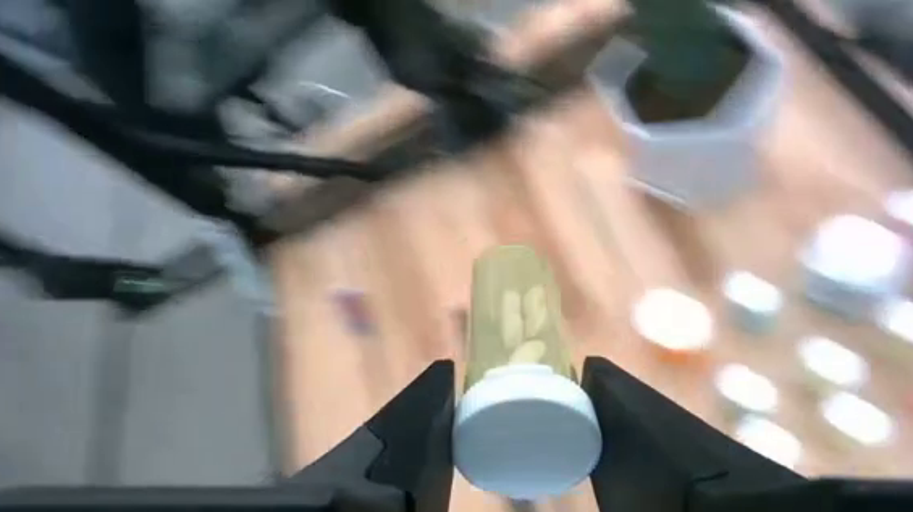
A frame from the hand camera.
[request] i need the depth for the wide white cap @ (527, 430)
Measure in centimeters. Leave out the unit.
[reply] 8.6
